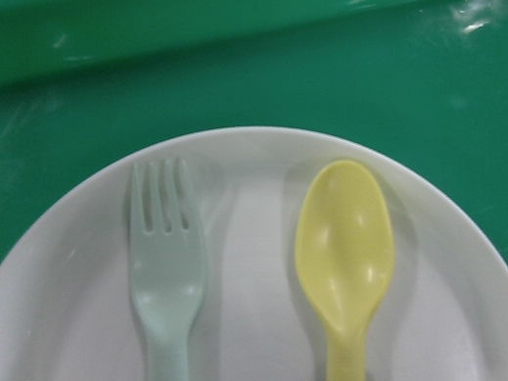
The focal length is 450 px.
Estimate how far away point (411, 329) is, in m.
0.16
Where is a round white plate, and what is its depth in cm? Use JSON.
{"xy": [254, 351], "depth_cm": 15.7}
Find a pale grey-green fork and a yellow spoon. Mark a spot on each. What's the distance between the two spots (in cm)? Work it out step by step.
Pale grey-green fork: at (166, 263), depth ≈ 15.4 cm
Yellow spoon: at (345, 253), depth ≈ 15.3 cm
Gap across the image ≈ 6.0 cm
Depth gap = 15.4 - 15.3 = 0.1 cm
Total distance = sqrt(gap across the image^2 + depth gap^2) = sqrt(6.0^2 + 0.1^2) = 6.0 cm
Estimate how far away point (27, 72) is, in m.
0.17
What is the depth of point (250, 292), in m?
0.16
